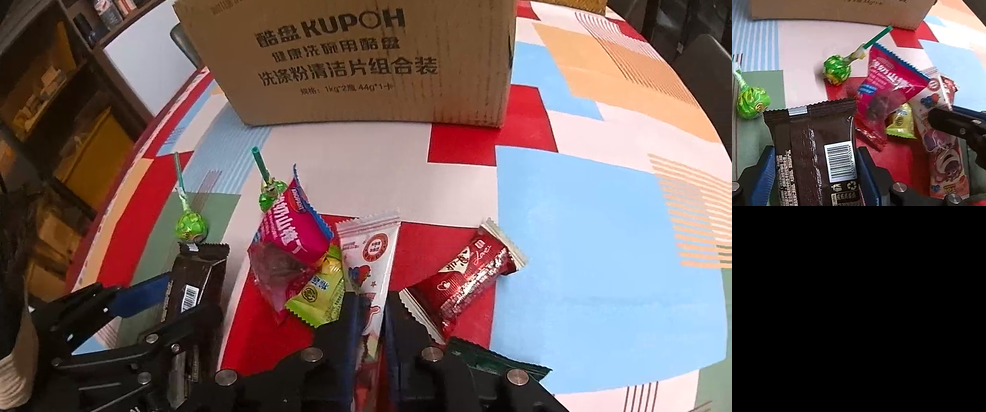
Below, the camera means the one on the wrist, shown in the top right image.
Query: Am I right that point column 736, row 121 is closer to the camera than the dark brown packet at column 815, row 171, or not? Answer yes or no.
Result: no
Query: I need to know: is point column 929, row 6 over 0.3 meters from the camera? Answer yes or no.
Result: no
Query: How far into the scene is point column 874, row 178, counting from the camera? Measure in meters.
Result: Maybe 0.088 meters.
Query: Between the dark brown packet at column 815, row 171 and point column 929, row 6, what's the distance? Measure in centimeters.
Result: Roughly 24.2 centimeters in a straight line.
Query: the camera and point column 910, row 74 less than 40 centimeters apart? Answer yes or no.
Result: yes
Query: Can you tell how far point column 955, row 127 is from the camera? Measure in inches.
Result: 5.1 inches, roughly.
